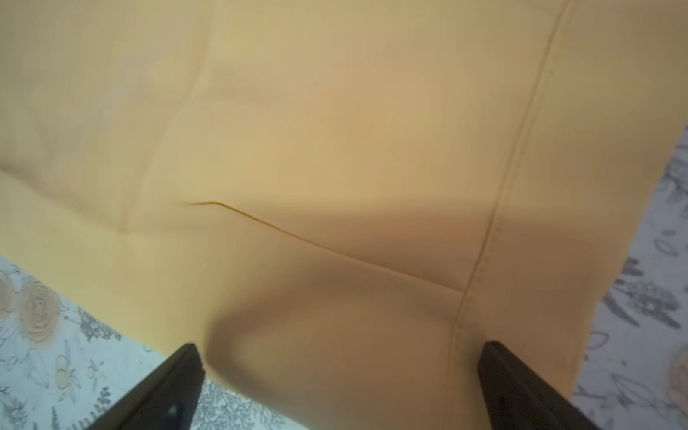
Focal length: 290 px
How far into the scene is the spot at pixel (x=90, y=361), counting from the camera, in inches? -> 6.6 in, roughly.
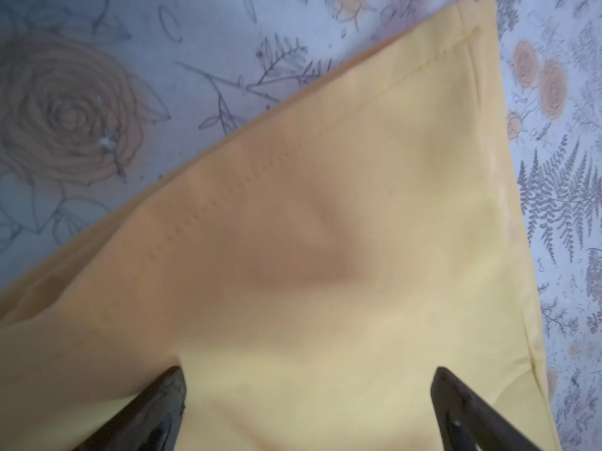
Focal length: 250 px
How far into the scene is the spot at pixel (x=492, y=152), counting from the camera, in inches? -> 6.2 in, roughly.
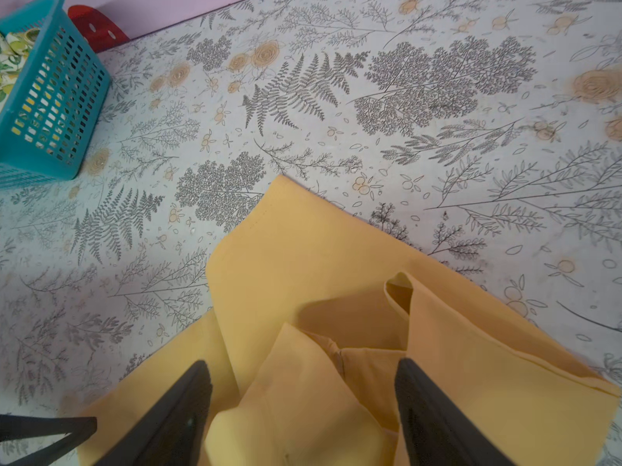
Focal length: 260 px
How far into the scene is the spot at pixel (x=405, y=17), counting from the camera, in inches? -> 11.2 in, roughly.
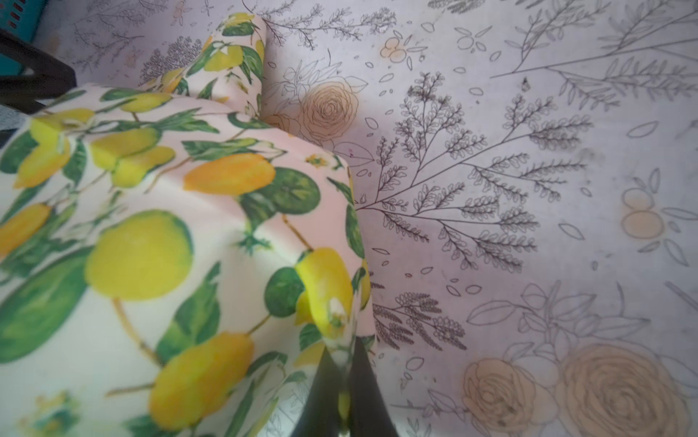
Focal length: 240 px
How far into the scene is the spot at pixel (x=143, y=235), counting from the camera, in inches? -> 2.4 in, roughly.
